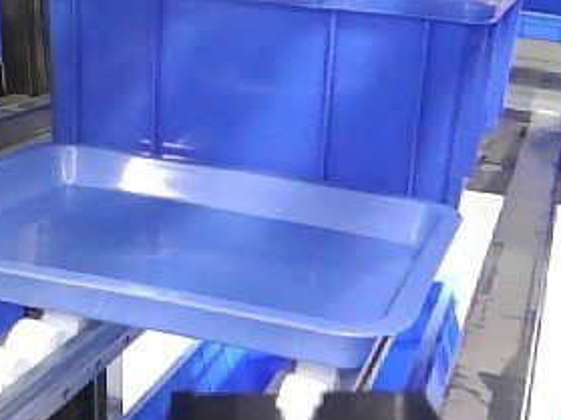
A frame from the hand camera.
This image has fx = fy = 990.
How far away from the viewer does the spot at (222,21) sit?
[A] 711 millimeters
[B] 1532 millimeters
[A] 711 millimeters
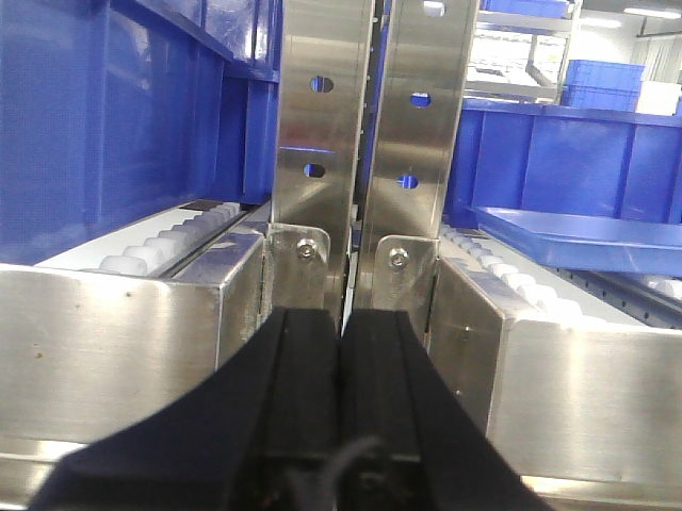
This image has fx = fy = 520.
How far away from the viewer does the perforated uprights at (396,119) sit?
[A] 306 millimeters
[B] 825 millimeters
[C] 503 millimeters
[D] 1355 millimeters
[A] 306 millimeters
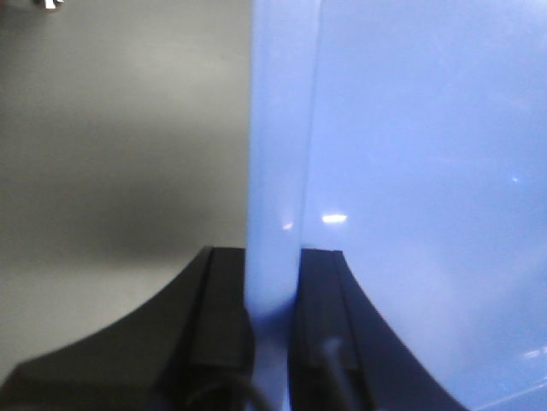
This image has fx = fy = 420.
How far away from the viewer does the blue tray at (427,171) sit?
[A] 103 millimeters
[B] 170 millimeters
[B] 170 millimeters
